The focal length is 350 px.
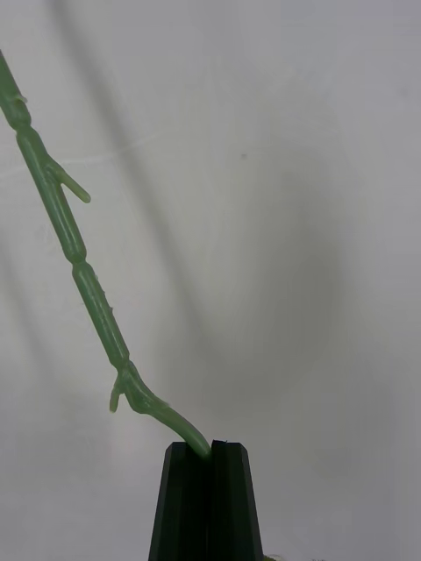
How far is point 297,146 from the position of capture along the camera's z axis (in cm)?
14.9

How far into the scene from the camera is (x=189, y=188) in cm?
14.5

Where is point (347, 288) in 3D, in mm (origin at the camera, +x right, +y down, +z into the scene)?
(70, 4, 172)

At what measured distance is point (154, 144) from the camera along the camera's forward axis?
138mm

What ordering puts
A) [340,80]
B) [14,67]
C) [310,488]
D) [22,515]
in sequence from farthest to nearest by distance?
[310,488] > [22,515] > [340,80] > [14,67]

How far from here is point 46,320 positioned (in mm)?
148

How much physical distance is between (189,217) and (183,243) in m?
0.01

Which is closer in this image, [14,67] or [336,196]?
[14,67]

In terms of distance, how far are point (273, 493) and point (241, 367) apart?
0.09 m

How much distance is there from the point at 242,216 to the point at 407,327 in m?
0.11

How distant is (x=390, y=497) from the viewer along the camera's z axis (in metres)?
0.22

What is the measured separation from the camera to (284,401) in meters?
0.18

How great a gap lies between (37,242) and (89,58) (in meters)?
0.07

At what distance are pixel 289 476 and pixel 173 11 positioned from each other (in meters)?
0.23

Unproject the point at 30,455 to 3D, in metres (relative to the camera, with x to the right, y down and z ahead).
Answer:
(-0.086, 0.084, 0.163)

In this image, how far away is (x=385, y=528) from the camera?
22.4cm

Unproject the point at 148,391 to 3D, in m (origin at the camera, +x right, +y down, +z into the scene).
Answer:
(-0.029, 0.053, 0.164)

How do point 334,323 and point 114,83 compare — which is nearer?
point 114,83

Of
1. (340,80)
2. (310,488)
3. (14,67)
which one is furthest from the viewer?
(310,488)

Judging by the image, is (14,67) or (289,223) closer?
(14,67)

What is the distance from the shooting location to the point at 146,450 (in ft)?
0.57

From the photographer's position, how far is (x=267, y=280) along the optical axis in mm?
163

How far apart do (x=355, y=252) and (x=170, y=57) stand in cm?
11.9
